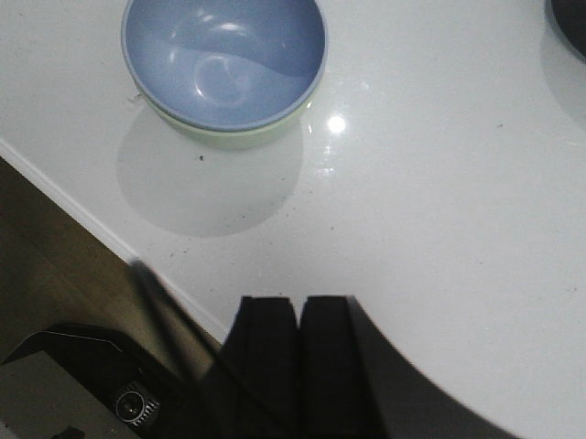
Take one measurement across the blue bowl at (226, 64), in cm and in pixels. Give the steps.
Actual size: about 12.7 cm
Edge pixels: (127, 65), (323, 65)
Size in the image = 323 - 127 = 196 px
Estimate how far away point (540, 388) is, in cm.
30.0
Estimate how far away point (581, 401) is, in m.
0.299
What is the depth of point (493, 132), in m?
0.372
